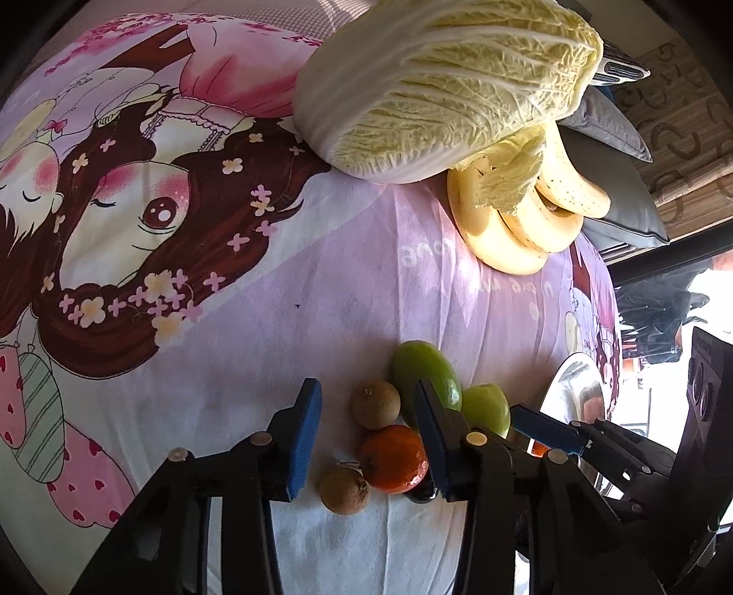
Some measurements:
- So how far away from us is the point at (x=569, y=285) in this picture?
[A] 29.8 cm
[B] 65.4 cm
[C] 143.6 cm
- A
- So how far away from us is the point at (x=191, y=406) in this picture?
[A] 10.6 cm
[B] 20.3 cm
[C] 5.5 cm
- A
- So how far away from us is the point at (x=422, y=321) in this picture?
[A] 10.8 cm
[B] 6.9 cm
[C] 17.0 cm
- C
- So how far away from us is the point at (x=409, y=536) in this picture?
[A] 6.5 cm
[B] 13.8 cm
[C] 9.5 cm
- B
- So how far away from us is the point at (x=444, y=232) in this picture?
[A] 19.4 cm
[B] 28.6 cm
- A
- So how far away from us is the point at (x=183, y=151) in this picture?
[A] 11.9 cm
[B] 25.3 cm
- A
